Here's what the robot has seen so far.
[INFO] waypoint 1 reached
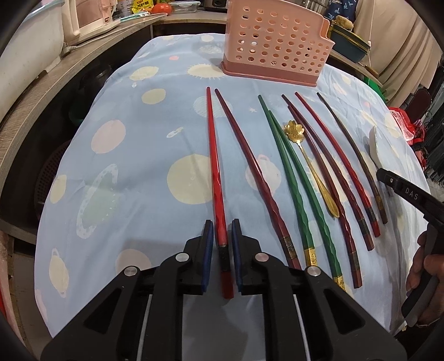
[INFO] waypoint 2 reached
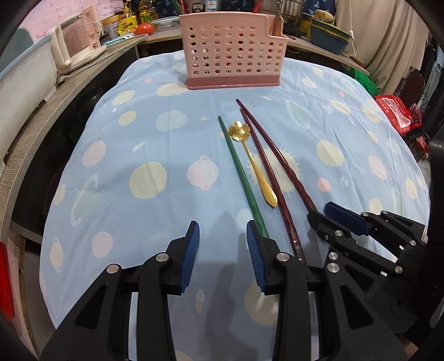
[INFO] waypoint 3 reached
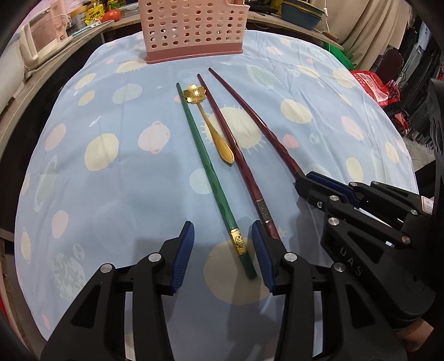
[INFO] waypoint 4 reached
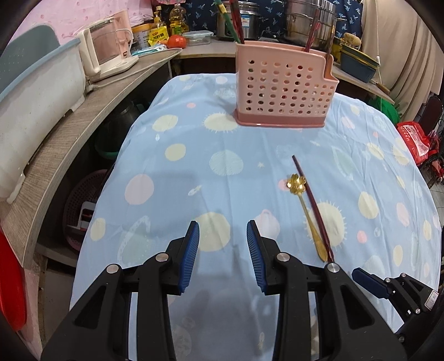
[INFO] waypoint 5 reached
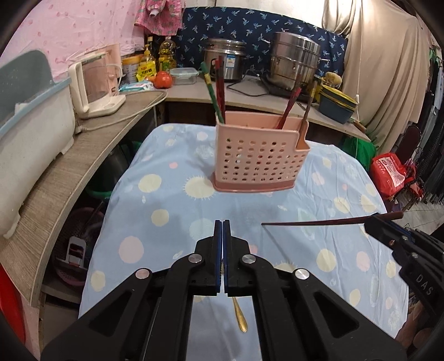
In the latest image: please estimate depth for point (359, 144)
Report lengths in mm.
Estimated at 777 mm.
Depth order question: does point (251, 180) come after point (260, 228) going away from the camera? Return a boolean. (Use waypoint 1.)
true
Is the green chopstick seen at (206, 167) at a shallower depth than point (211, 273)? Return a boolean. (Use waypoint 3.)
false
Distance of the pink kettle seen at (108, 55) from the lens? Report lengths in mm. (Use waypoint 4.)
The pink kettle seen at (108, 55) sits about 393 mm away.
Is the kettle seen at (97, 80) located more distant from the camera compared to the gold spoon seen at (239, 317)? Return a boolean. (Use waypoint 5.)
true
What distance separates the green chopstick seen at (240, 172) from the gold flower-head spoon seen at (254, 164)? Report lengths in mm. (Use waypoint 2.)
About 21 mm apart.
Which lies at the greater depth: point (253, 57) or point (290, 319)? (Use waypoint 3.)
Farther: point (253, 57)
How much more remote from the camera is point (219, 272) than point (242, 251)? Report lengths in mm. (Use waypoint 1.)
29 mm more distance.
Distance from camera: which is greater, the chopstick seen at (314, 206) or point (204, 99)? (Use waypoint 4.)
Point (204, 99) is more distant.
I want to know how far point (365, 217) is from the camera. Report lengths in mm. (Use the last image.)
It's 124 mm away.
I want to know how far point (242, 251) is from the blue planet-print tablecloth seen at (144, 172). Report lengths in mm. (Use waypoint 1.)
Looks like 108 mm.
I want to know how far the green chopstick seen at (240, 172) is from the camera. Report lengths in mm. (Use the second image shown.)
Depth: 186 mm.
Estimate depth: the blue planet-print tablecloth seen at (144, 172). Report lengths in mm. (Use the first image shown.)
Roughly 141 mm from the viewpoint.
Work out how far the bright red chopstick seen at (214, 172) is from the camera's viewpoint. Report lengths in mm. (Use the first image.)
I'd estimate 148 mm.
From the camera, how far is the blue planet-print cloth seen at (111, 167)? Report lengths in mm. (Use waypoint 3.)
Roughly 141 mm.
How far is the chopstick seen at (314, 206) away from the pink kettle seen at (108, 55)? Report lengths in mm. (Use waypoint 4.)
About 756 mm.
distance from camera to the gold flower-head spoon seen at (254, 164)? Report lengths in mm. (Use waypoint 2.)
About 193 mm.
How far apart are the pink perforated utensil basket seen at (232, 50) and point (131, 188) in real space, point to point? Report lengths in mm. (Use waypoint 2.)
My estimate is 257 mm.
